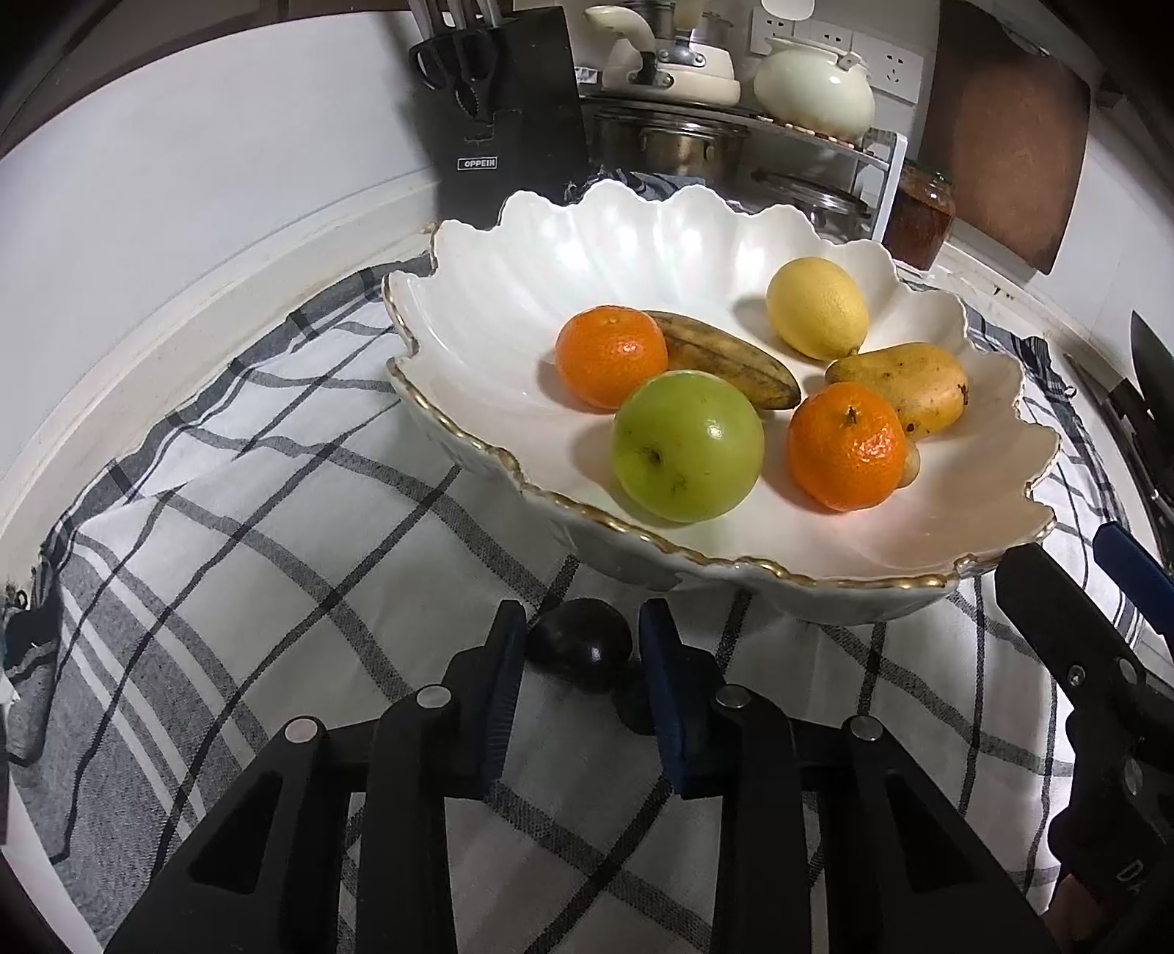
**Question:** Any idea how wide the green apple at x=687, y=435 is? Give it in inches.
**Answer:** 1.8 in

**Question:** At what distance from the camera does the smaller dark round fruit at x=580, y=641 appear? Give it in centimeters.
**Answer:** 11.3 cm

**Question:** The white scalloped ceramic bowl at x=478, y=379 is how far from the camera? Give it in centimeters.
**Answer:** 16.2 cm

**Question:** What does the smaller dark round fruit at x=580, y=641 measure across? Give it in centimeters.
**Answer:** 2.7 cm

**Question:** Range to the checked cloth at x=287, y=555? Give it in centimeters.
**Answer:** 14.7 cm

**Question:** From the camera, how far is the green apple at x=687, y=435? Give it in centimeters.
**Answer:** 12.2 cm

